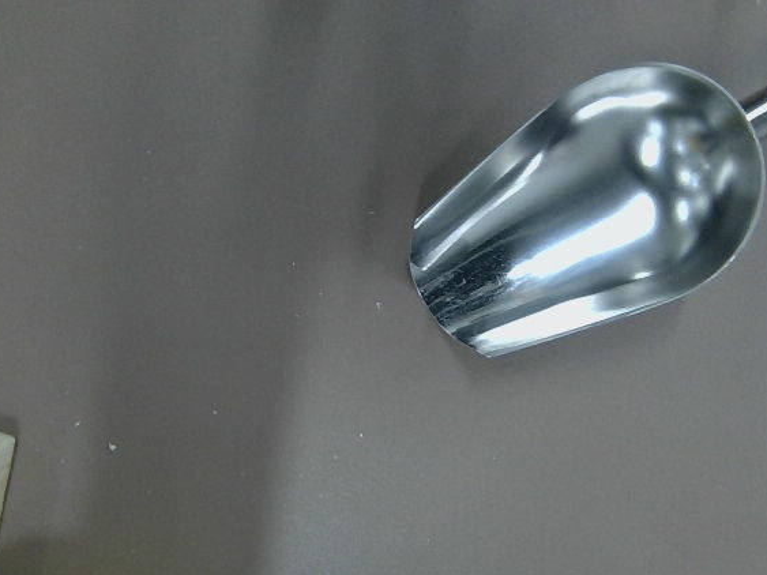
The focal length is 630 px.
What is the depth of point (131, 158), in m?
0.289
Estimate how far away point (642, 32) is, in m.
0.289
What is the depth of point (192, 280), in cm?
29.4
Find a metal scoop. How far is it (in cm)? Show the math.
Position in the image: (623, 196)
Endpoints: (592, 79), (666, 301)
Size in pixels = sqrt((666 - 592)^2 + (301 - 79)^2) = 234 px
Physical size ≈ 10.0 cm
Distance from the camera = focal length * physical size / size in pixels = 630 * 10.0 / 234 = 26.9 cm
